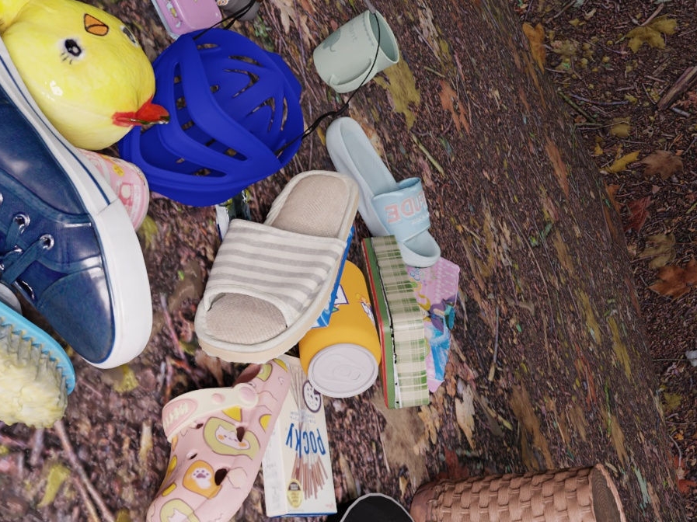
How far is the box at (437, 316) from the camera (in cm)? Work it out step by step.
Endpoints: (412, 267), (434, 392)
True span ≈ 17.5 cm
Span in pixels = √((434 - 412)² + (392 - 267)²) = 127 px
Focal length ≈ 710 px
Distance = focal length × true span / span in pixels = 710 × 17.5 / 127 = 97.8 cm
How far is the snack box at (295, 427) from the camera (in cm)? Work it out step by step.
Endpoints: (290, 357), (302, 517)
True span ≈ 15.5 cm
Span in pixels = √((302 - 290)² + (517 - 357)²) = 160 px
Distance = focal length × true span / span in pixels = 710 × 15.5 / 160 = 68.8 cm
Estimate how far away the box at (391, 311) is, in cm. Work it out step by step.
Endpoints: (388, 235), (412, 406)
True span ≈ 19.5 cm
Span in pixels = √((412 - 388)² + (406 - 235)²) = 173 px
Distance = focal length × true span / span in pixels = 710 × 19.5 / 173 = 80.0 cm
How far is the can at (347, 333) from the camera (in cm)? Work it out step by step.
Endpoints: (365, 280), (308, 380)
True span ≈ 11.7 cm
Span in pixels = √((365 - 308)² + (380 - 280)²) = 115 px
Distance = focal length × true span / span in pixels = 710 × 11.7 / 115 = 72.2 cm
